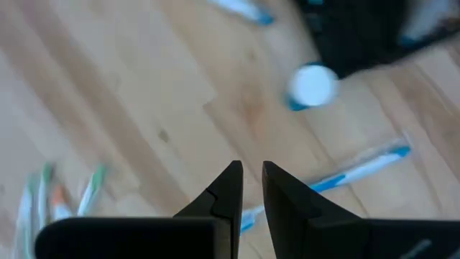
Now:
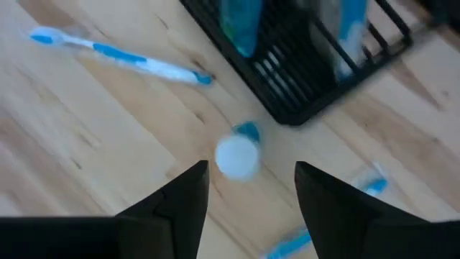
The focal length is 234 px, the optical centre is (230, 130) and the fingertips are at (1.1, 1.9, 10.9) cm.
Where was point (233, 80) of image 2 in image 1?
[291, 29]
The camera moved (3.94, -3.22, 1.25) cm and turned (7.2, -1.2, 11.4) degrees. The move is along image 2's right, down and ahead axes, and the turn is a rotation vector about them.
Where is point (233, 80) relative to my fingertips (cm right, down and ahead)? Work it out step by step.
In image 1: (291, 29)
Lens distortion: small
With the camera's turn undone = (291, 29) rotated by (-7.2, 1.2, -11.4) degrees = (276, 52)
Disparity in x = 276 − 233 = 43 px
Pixels from centre = 276 − 230 = 46 px
Depth = (focal length × move right − pixels from centre × move ahead) ÷ disparity = (234 × 3.94 − 46 × 1.25) ÷ 43 = (921.96 − 57.5) ÷ 43 = 864.46 ÷ 43 = 20.1 cm
Right of the camera = (x − centre x) × depth ÷ focal length = (233 − 230) × 20.1 ÷ 234 = 0.3 cm
Down from the camera = (y − centre y) × depth ÷ focal length = (80 − 130) × 20.1 ÷ 234 = -4.3 cm
From the fingertips = (right, down, depth) − fingertips = (0.3, -4.3, 20.1) − (1.1, 1.9, 10.9) = (-0.8, -6.2, 9.2) cm
Between the fingers? no
